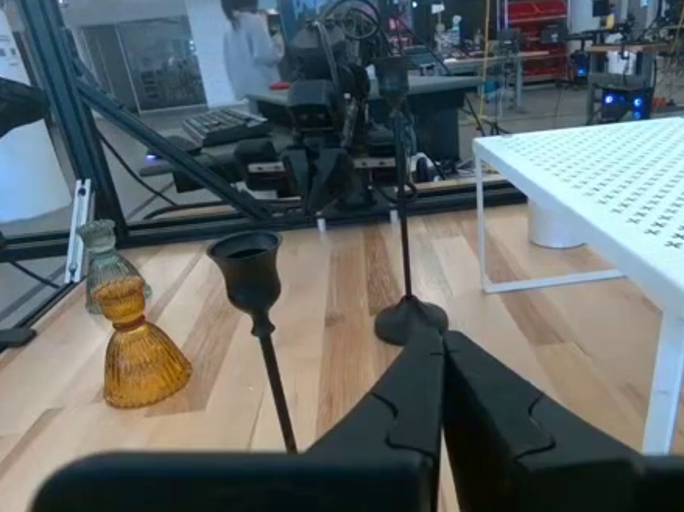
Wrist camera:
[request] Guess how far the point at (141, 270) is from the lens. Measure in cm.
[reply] The depth is 68.1 centimetres.
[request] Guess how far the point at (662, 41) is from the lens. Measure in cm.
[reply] The depth is 356.4 centimetres.
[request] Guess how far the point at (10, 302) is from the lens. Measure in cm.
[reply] The depth is 64.2 centimetres.
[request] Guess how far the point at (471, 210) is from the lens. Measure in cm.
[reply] The depth is 73.2 centimetres.
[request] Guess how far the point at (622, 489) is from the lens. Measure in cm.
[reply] The depth is 3.5 centimetres.
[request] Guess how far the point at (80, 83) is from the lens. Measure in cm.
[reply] The depth is 69.4 centimetres.
